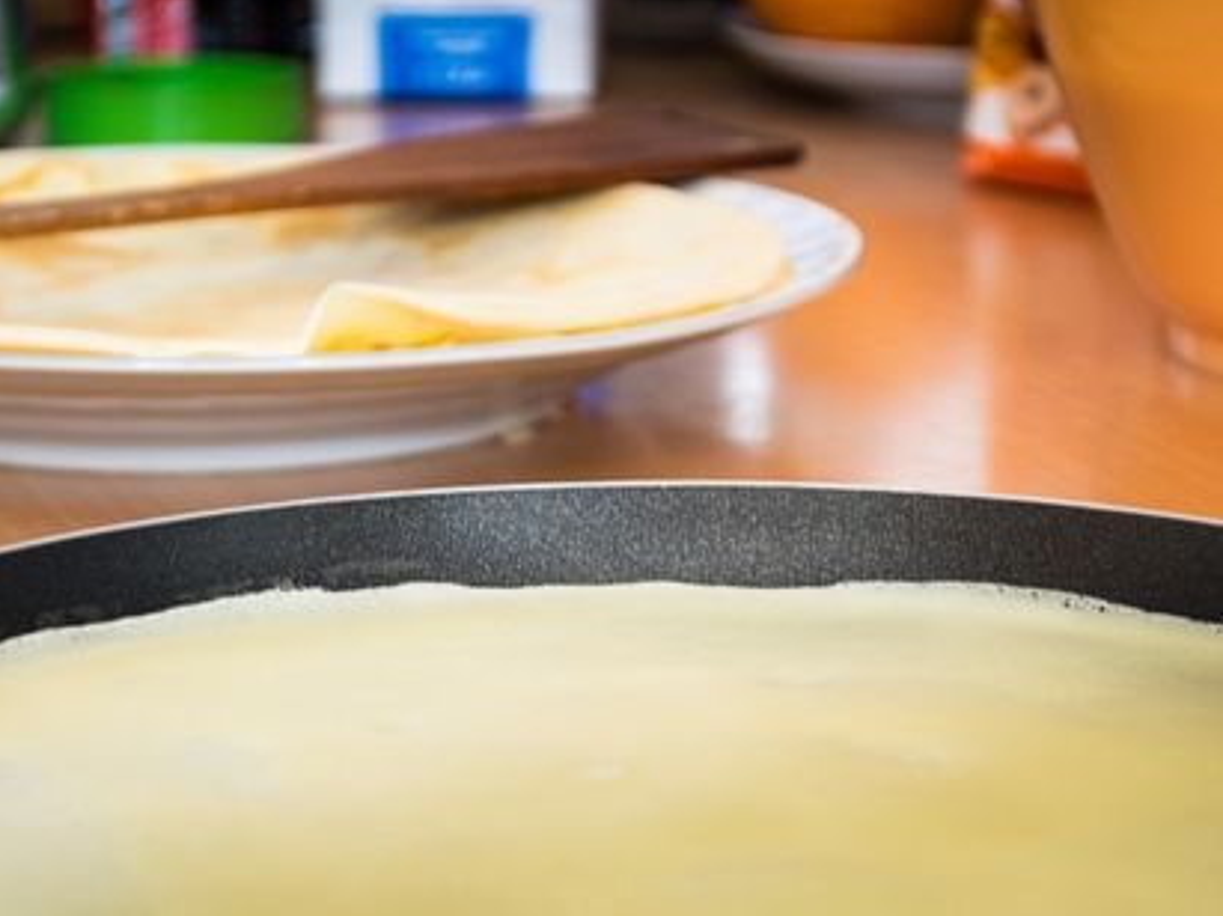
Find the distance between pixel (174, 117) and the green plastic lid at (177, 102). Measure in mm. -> 5 mm
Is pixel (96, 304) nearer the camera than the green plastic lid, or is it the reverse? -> pixel (96, 304)
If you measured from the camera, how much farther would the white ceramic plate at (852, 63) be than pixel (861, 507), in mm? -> 573 mm
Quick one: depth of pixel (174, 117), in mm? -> 1267 mm
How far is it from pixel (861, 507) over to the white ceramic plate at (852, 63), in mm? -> 594 mm
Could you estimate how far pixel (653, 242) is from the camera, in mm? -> 1023 mm
